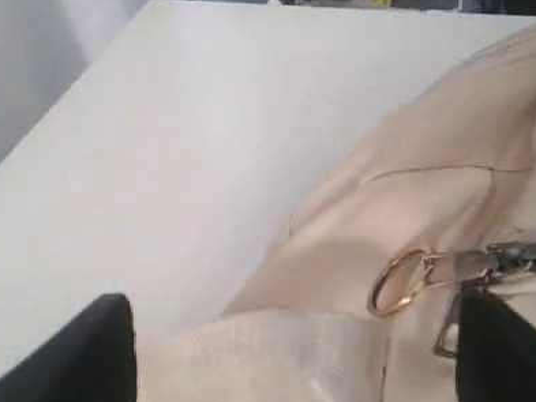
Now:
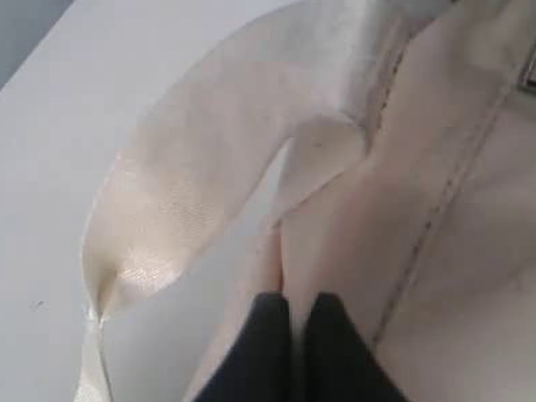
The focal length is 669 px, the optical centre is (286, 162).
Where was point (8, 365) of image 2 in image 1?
out of view
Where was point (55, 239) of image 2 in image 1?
[45, 319]
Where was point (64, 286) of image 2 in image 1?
hidden
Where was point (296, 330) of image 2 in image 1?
on the gripper
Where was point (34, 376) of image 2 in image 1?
out of view
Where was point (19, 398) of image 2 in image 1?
out of view
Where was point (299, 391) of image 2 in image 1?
on the gripper
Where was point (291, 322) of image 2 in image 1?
on the gripper
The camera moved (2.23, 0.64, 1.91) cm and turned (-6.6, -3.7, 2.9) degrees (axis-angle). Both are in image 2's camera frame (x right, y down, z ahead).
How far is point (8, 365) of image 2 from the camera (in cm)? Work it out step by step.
Same point in image 1: out of view, so can't triangulate
Estimated depth ~ 32.7 cm
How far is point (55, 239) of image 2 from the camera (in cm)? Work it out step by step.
Same point in image 1: (45, 319)
Lens distortion: small
Without the rotation = (45, 319) rotated by (6.6, 3.7, -2.9) degrees = (103, 248)
Parallax in x = 103 - 55 = 48 px
Pixels from centre = 103 - 286 = -183 px
Depth = (focal length * move right - pixels from centre * move ahead) / parallax = (669 * 2.23 - (-183) * 1.91) / 48 = (1491.87 - (-349.53)) / 48 = 1841.4 / 48 = 38.4 cm
